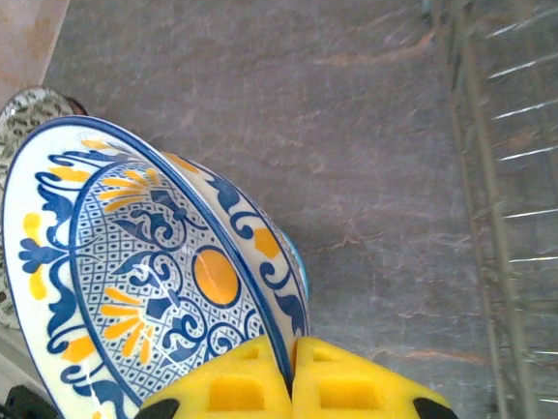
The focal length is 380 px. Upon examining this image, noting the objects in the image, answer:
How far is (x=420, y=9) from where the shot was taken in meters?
0.319

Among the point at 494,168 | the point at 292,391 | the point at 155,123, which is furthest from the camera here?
the point at 155,123

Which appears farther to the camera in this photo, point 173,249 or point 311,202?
point 311,202

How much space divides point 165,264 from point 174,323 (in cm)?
2.5

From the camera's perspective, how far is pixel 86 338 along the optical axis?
0.149 metres

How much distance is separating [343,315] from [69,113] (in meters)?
0.341

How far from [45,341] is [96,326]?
1.7cm

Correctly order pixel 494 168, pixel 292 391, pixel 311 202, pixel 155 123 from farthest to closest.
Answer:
pixel 155 123 → pixel 311 202 → pixel 494 168 → pixel 292 391

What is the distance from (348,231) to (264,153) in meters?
0.110

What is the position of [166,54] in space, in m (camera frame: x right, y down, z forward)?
(-0.123, -0.170, 0.422)

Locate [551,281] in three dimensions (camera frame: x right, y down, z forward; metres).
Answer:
(0.195, 0.051, 0.260)

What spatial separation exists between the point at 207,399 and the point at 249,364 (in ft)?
0.040

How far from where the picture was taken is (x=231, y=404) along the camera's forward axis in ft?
0.235

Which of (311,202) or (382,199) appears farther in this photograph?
(311,202)

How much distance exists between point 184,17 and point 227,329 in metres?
0.384

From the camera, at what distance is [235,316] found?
141mm

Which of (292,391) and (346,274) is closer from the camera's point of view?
(292,391)

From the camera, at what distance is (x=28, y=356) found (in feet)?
1.483

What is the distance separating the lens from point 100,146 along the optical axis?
109 mm

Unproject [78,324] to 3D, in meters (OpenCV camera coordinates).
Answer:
(-0.078, 0.045, 0.149)

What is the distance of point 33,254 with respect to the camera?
13.9 centimetres

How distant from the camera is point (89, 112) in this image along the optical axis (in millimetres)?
458

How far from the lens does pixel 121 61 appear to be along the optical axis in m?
0.447
